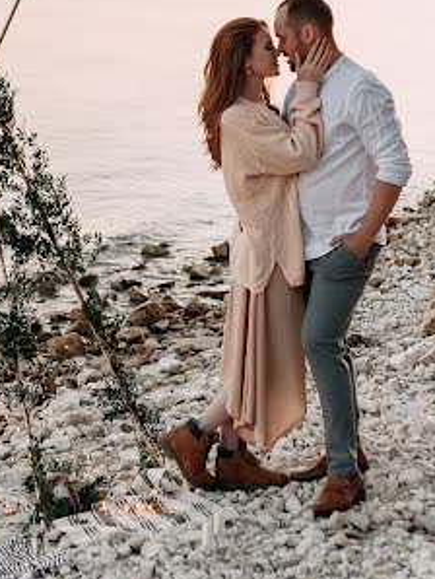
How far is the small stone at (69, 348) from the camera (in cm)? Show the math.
Edges: (47, 346), (86, 346)
Actual span ~ 37.5 cm
Span in pixels = 86 - 47 = 39 px
Focal length ~ 1270 px
Distance from the camera = focal length * actual span / span in pixels = 1270 * 37.5 / 39 = 1221.2 cm
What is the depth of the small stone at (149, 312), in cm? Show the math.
Edges: (130, 325), (162, 306)
Actual span ~ 37.5 cm
Span in pixels = sqrt((162 - 130)**2 + (325 - 306)**2) = 37 px
Distance from the camera = focal length * actual span / span in pixels = 1270 * 37.5 / 37 = 1287.2 cm
